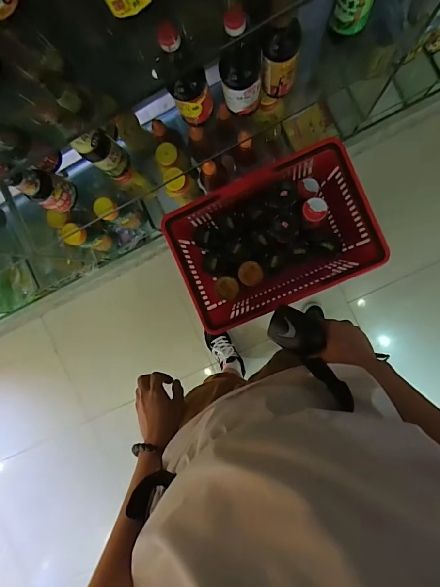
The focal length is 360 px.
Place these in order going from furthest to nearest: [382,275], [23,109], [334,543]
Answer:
[382,275] → [23,109] → [334,543]

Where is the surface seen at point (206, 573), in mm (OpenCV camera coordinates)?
(-9, 188, 243)

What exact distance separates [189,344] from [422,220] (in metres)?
1.29

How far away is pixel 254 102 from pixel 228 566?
0.70 meters

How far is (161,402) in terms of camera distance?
2.067 feet

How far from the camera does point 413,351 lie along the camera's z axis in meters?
1.96

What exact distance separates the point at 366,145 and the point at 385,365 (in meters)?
1.09

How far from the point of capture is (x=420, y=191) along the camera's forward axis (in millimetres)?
1739

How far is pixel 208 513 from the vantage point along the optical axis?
0.31 meters

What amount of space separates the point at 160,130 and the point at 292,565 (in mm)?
896

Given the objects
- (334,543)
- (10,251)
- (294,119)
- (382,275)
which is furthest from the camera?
(382,275)

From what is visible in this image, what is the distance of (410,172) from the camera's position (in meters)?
1.74

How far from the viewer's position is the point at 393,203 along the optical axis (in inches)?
72.29

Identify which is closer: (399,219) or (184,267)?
(184,267)

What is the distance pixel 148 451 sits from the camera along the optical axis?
559 millimetres

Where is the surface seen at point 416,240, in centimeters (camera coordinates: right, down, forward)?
(100.2, -27.0, 183.5)

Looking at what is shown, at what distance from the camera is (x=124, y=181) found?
0.89m

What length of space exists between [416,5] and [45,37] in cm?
62.9

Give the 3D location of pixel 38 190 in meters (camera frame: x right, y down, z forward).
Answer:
(-0.345, -0.195, 0.683)

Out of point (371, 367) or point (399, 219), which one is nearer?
point (371, 367)

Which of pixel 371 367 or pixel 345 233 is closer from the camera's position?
pixel 371 367

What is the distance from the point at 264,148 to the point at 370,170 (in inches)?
34.48

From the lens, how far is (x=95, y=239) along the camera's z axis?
979 mm
